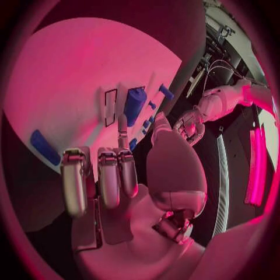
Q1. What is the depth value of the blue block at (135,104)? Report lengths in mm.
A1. about 114 mm

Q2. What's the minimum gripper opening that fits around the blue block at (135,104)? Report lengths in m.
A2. about 0.03 m

